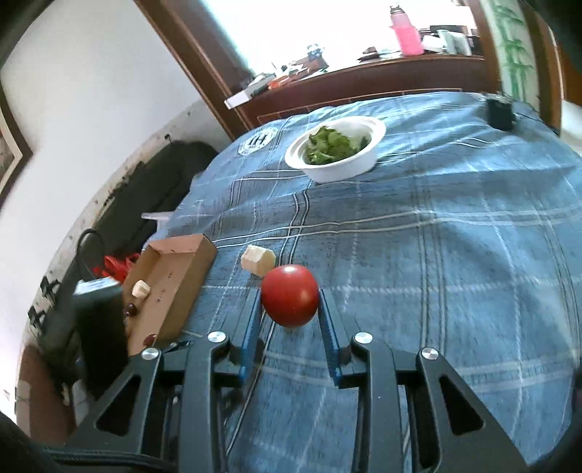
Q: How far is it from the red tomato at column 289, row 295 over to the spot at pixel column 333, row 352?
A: 3.9 centimeters
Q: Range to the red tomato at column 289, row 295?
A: 10.5 centimeters
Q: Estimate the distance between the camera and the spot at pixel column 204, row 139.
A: 139.1 centimeters
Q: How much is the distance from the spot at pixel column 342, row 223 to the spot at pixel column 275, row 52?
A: 103.1 centimeters
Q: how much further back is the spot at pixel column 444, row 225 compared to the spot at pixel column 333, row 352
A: 10.5 centimeters
